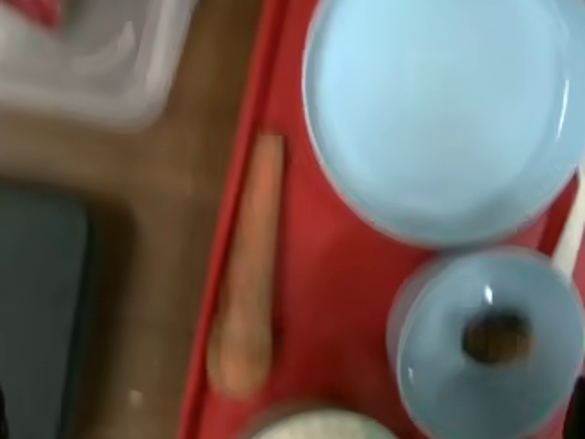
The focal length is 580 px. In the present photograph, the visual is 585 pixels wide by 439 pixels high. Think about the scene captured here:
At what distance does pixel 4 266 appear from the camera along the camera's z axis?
12.07 inches

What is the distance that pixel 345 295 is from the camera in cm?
35.4

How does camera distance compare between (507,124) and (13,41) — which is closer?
(13,41)

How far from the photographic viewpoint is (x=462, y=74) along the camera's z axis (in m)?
0.34

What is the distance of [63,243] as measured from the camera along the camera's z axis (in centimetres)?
31.1

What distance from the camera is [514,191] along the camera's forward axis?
1.166 ft

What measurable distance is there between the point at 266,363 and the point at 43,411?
5.04 inches

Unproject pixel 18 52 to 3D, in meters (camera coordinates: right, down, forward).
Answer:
(-0.138, -0.084, 0.288)

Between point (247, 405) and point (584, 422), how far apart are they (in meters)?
0.28

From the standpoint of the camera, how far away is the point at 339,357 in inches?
14.19

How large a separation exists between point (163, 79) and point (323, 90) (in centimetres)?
8.8

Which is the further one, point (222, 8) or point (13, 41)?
point (222, 8)

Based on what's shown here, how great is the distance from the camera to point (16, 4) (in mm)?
267

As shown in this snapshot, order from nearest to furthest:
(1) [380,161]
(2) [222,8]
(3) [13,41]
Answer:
1. (3) [13,41]
2. (2) [222,8]
3. (1) [380,161]

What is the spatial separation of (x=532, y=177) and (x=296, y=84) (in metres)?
0.16

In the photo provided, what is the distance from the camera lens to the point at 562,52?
347 mm

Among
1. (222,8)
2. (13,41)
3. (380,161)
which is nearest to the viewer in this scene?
(13,41)

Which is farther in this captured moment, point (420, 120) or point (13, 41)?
point (420, 120)

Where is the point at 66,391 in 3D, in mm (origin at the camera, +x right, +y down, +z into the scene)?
(-126, 96, 324)

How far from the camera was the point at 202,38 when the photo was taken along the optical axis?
31.2cm

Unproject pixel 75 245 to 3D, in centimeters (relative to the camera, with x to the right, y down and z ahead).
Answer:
(-11.7, 1.4, 31.3)

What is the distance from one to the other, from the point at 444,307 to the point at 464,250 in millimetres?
38

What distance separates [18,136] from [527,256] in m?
0.29
